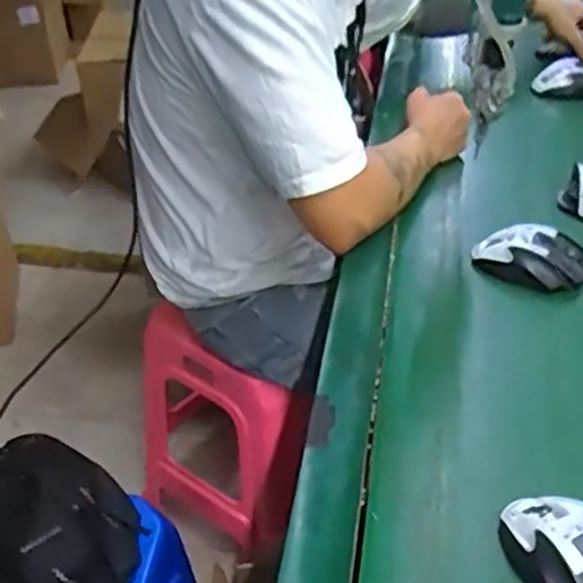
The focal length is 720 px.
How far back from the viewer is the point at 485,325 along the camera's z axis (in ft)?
2.469

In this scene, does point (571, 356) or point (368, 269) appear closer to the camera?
point (571, 356)

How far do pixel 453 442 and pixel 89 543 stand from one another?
14.29 inches

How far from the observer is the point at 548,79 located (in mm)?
1247

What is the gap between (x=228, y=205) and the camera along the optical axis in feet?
3.152

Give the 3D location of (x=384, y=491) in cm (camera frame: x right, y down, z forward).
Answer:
(7.2, 15.7, 54.3)

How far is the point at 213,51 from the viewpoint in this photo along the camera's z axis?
30.10 inches

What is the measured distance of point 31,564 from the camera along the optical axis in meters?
0.659

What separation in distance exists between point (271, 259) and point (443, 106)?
0.299m

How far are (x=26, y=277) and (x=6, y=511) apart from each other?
72.19 inches

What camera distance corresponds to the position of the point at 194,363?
115.1 cm

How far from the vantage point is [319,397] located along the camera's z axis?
0.611 meters

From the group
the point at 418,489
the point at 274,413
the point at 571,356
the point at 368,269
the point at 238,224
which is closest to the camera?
the point at 418,489

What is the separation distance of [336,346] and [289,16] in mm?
318

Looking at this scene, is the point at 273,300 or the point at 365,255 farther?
the point at 273,300

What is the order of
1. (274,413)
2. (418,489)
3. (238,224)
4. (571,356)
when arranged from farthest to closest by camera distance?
(274,413), (238,224), (571,356), (418,489)

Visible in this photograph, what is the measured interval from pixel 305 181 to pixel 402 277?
0.498 feet

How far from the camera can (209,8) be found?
2.353 feet

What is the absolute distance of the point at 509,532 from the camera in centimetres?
49.4

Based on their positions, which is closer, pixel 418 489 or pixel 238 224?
pixel 418 489

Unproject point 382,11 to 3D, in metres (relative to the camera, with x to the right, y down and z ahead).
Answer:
(0.138, -0.418, 1.194)

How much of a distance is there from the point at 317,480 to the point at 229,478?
1.082 m

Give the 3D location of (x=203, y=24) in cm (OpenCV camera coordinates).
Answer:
(-8.6, -24.9, 73.8)
